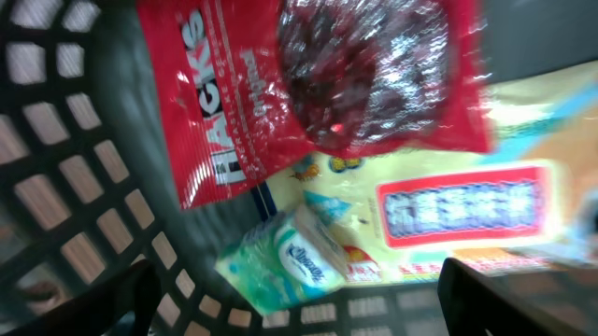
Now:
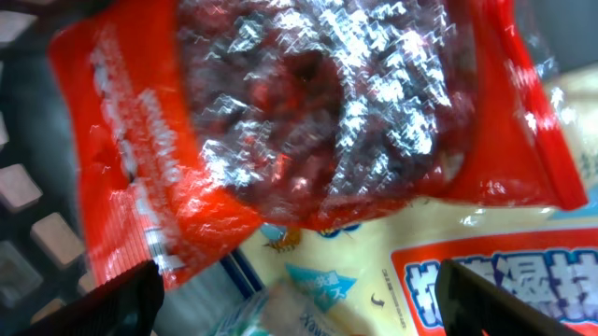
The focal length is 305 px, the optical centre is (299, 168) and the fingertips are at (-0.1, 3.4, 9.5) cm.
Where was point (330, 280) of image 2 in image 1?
[332, 204]
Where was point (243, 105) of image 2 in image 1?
[312, 72]
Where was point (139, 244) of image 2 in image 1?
[207, 163]
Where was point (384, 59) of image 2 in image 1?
[401, 58]
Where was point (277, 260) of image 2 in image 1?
[297, 188]
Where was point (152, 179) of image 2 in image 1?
[236, 113]
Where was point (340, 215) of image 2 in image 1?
[362, 148]
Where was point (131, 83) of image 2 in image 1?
[229, 43]
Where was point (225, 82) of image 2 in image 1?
[305, 55]
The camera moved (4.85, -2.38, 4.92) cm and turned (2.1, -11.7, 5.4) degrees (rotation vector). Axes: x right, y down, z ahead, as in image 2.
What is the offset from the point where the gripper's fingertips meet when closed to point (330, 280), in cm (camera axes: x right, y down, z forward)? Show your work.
Same point in image 1: (332, 204)
Lens distortion: small
With the camera's turn undone = (332, 204) rotated by (-2.1, 11.7, -5.4) degrees = (402, 211)
Disparity in x = 402 - 330 = 72 px
Pixels from centre = 402 - 299 = 103 px
Depth = (focal length * move right - pixels from centre * move ahead) / disparity = (305 * 4.85 - 103 * 4.92) / 72 = (1479.25 - 506.76) / 72 = 972.49 / 72 = 13.5 cm
Right of the camera = (x - centre x) * depth / focal length = (330 - 299) * 13.5 / 305 = 1.4 cm
Down from the camera = (y - centre y) * depth / focal length = (280 - 168) * 13.5 / 305 = 5.0 cm
From the fingertips = (right, down, depth) - fingertips = (1.4, 5.0, 13.5) - (-0.1, 3.4, 9.5) = (1.5, 1.6, 4.0) cm
Would the fingertips close on that exact spot? no
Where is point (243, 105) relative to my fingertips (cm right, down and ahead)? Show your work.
Same point in image 1: (312, 72)
Lens distortion: small
With the camera's turn undone = (312, 72) rotated by (-2.1, 11.7, -5.4) degrees = (366, 78)
Disparity in x = 366 - 243 = 123 px
Pixels from centre = 366 - 299 = 67 px
Depth = (focal length * move right - pixels from centre * move ahead) / disparity = (305 * 4.85 - 67 * 4.92) / 123 = (1479.25 - 329.64) / 123 = 1149.61 / 123 = 9.3 cm
Right of the camera = (x - centre x) * depth / focal length = (243 - 299) * 9.3 / 305 = -1.7 cm
Down from the camera = (y - centre y) * depth / focal length = (105 - 168) * 9.3 / 305 = -1.9 cm
From the fingertips = (right, down, depth) - fingertips = (-1.7, -1.9, 9.3) - (-0.1, 3.4, 9.5) = (-1.6, -5.3, -0.2) cm
Would the fingertips close on that exact spot? no
